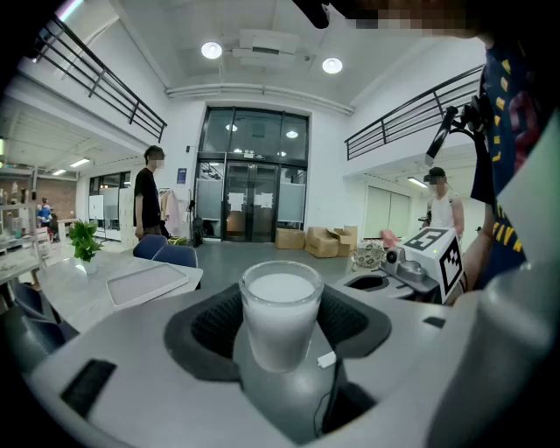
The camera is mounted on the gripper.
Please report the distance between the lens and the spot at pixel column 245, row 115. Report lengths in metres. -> 3.68 m
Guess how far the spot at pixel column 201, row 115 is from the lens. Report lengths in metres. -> 3.10 m
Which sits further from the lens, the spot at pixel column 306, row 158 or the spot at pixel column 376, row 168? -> the spot at pixel column 306, row 158
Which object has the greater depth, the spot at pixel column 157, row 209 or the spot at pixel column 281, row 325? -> the spot at pixel column 157, row 209
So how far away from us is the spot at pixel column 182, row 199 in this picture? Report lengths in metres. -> 3.14 m
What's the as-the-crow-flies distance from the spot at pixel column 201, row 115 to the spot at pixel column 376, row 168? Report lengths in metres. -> 5.34 m
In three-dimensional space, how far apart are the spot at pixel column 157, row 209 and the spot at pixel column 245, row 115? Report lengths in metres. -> 3.93 m
